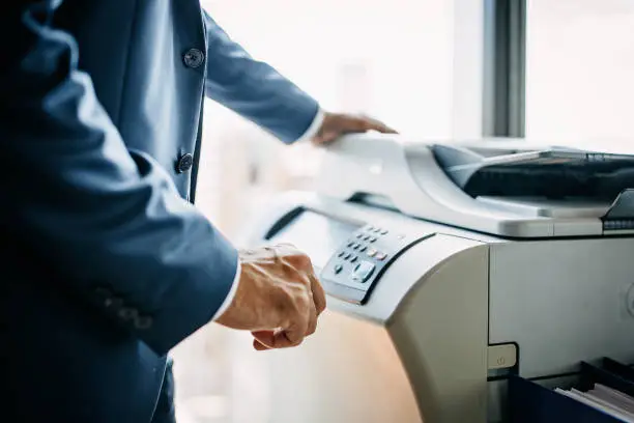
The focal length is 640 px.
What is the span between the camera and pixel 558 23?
1516 millimetres

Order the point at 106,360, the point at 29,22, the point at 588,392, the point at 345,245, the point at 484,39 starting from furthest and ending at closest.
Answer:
the point at 484,39 → the point at 345,245 → the point at 588,392 → the point at 106,360 → the point at 29,22

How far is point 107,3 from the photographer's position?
0.54 metres

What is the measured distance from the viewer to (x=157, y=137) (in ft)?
1.96

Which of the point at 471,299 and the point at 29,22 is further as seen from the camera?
the point at 471,299

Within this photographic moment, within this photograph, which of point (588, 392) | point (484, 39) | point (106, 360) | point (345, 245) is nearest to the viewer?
point (106, 360)

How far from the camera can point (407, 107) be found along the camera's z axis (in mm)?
1820

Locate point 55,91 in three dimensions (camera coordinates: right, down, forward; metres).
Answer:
(-0.19, -0.09, 0.46)

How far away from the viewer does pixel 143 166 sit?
1.72ft

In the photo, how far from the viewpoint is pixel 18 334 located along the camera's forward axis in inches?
21.0

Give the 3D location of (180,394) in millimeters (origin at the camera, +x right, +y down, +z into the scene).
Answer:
(-387, 520, 1818)

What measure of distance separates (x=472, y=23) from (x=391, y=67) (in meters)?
0.25

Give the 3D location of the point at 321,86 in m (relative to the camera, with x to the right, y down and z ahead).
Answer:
(0.01, -0.33, 1.69)

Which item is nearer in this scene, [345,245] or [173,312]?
[173,312]

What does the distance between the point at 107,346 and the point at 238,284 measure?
126 mm

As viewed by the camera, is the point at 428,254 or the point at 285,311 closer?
the point at 285,311

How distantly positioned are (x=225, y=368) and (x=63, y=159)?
4.70 feet

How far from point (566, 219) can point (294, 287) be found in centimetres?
33

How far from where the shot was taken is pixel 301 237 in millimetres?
1011

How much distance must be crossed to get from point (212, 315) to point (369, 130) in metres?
0.67

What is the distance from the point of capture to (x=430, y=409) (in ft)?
2.19

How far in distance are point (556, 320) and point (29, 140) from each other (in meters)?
0.57

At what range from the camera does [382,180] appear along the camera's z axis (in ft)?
3.11
